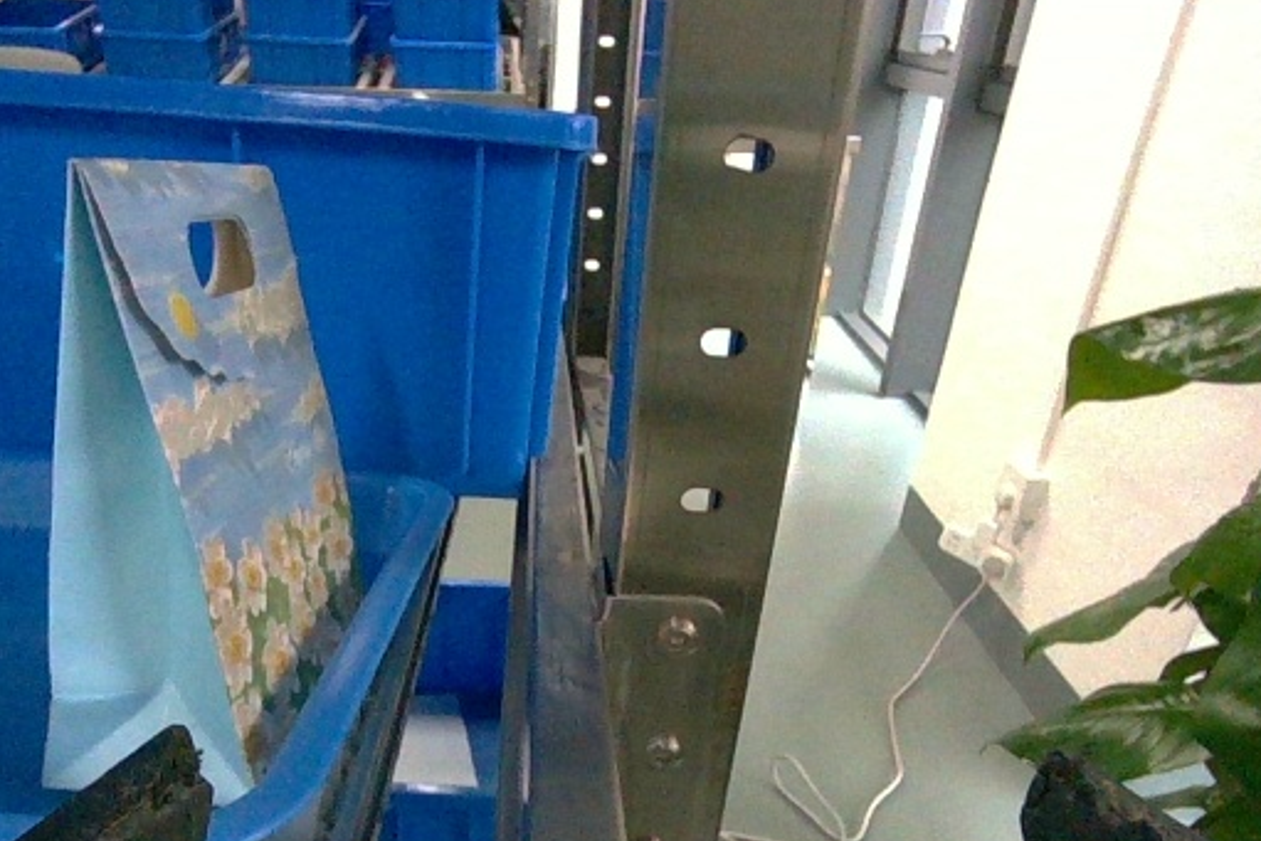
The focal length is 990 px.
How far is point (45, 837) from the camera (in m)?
0.08
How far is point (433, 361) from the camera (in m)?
0.44
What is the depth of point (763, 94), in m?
0.24
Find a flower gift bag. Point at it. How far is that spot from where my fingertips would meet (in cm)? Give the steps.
Where the fingertips would meet: at (615, 764), depth ≈ 10.1 cm
Flower gift bag: at (203, 593), depth ≈ 23.1 cm
Ahead = object depth - fingertip depth = 23.1 - 10.1 = 13.0 cm
Right of the fingertips ≈ -8.4 cm
Down from the fingertips ≈ -1.1 cm
Distance = √(ahead² + right² + down²) = √(13.0² + (-8.4)² + (-1.1)²) = 15.5 cm
